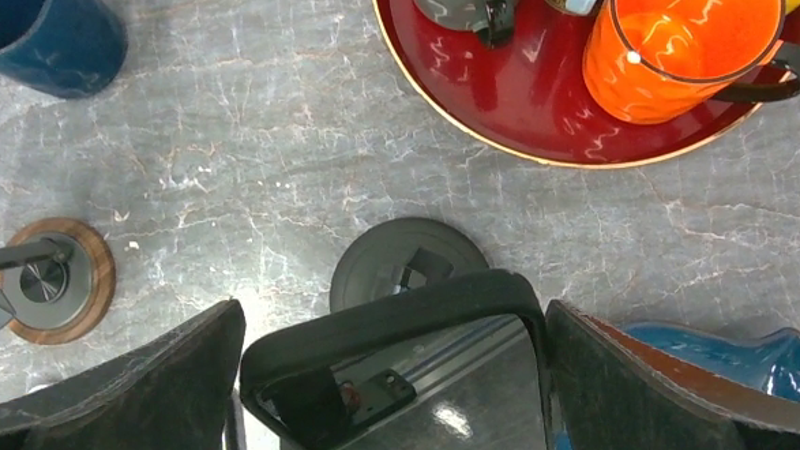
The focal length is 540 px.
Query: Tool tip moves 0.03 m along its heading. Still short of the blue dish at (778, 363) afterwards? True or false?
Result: true
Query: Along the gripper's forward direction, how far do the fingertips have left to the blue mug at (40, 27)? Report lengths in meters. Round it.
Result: 0.23 m
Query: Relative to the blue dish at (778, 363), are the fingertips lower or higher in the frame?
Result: higher
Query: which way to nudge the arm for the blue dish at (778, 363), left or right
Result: right
